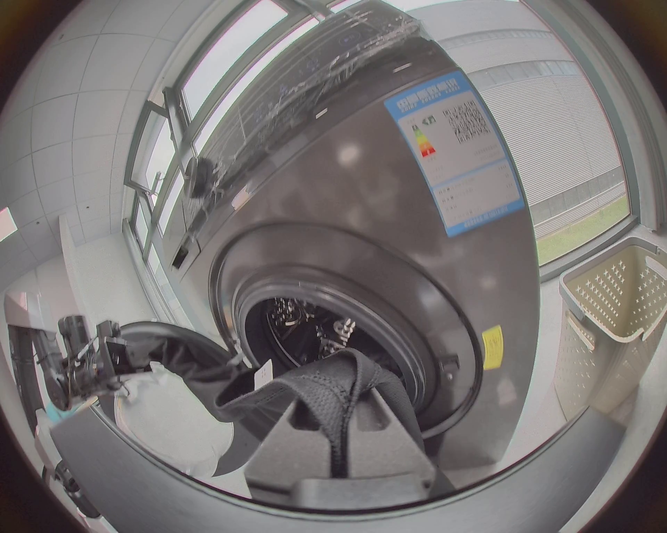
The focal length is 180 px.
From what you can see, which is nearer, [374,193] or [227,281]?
[374,193]

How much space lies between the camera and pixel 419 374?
0.581ft

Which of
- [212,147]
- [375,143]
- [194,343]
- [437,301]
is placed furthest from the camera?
[194,343]

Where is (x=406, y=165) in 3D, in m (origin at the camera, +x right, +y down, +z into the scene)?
(0.052, -0.071, 0.113)

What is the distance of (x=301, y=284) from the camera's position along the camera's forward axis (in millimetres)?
197

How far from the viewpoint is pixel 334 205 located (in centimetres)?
14.6

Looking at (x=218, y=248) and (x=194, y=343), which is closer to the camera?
(x=218, y=248)

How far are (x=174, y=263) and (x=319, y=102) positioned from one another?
1.349 feet

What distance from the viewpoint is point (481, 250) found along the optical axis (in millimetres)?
112

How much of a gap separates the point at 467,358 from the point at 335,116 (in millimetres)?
255

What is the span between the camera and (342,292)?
181 mm

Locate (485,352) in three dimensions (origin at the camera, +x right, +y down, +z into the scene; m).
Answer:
(0.148, 0.085, 0.133)

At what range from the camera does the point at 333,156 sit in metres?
0.13

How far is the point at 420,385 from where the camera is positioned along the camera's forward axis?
7.15 inches

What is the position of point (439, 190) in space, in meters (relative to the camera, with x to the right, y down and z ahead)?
(0.075, -0.053, 0.111)

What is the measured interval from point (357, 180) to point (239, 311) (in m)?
0.26

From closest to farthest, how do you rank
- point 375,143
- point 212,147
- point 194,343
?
point 375,143 < point 212,147 < point 194,343

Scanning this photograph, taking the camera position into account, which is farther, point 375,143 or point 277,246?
point 277,246

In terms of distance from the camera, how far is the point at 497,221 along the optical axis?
3.93 inches

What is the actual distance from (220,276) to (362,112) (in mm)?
288

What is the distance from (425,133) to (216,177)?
0.709 feet

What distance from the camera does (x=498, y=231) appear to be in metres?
0.10

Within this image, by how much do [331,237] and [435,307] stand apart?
11.2 centimetres
